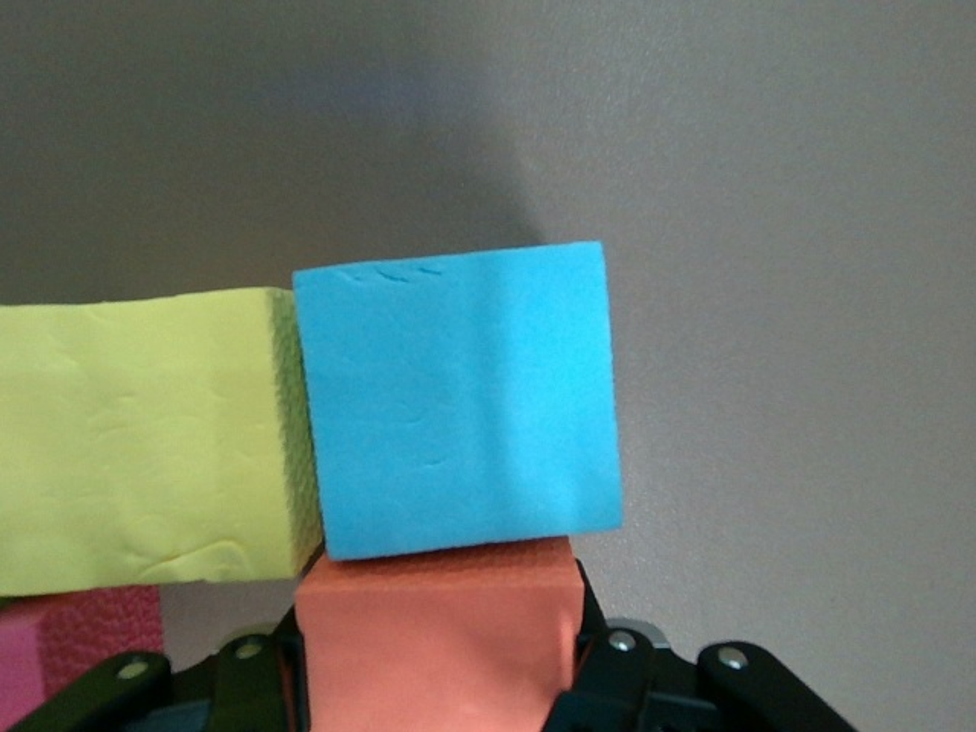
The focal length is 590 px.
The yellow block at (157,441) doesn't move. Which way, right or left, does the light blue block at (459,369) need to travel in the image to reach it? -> Left.
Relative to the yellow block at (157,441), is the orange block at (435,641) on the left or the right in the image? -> Right.
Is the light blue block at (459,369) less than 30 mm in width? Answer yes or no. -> No.
